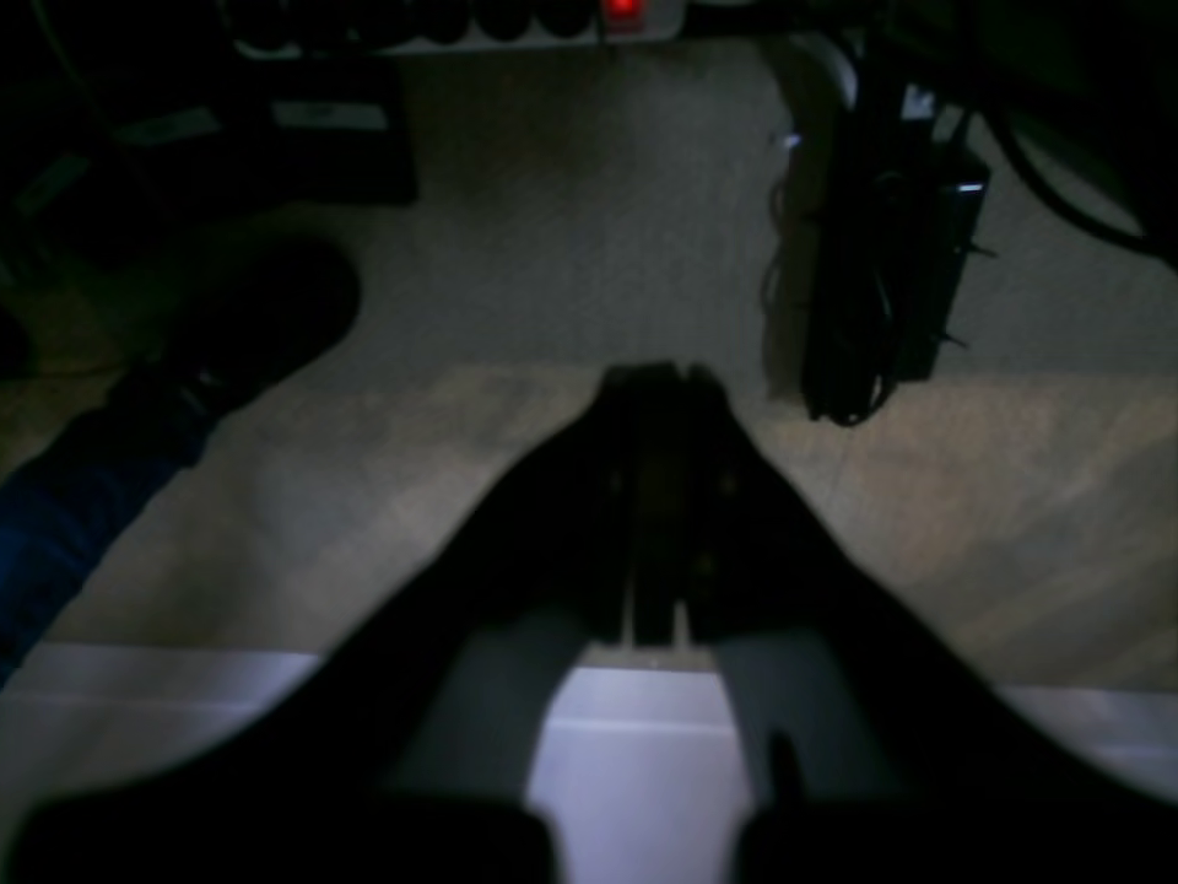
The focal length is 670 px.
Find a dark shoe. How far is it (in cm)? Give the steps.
Position in the image: (258, 335)
Edge pixels: (186, 392), (348, 262)
Size in the image = √((348 − 186)² + (392 − 262)²) = 208 px
True size ≈ 22.9 cm
Depth = focal length × true size / size in the image = 670 × 22.9 / 208 = 73.8 cm
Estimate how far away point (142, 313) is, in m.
0.81
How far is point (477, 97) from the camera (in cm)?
64.3
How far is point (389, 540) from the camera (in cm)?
105.6
